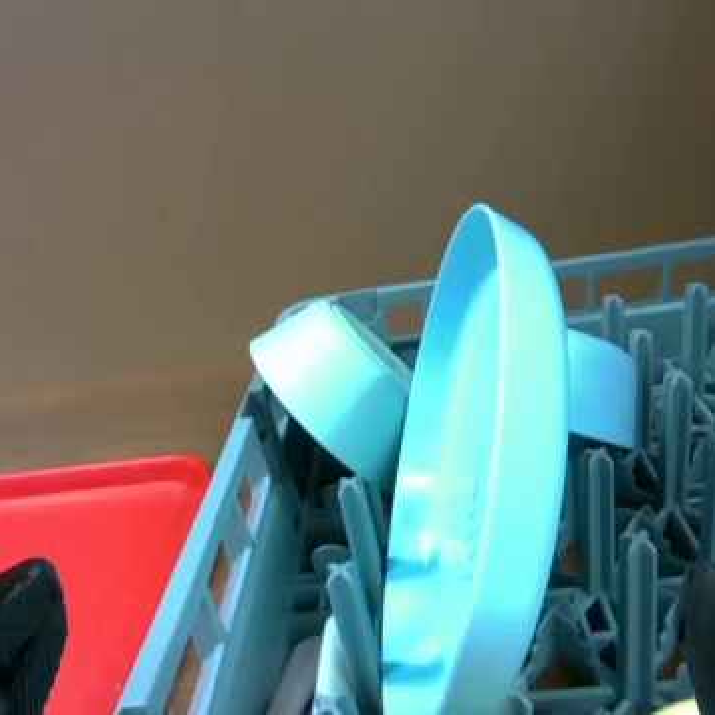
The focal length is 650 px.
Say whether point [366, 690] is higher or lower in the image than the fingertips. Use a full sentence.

Point [366, 690] is lower in the image.

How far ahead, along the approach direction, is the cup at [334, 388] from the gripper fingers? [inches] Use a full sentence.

Measured along the approach axis, the fingertips are short of the cup at [334, 388] by 8.4 inches.

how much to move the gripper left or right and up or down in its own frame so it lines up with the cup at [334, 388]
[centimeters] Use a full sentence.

It's 2.0 centimeters to the left and 7.7 centimeters down in the gripper's frame.

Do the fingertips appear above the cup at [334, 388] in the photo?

No.

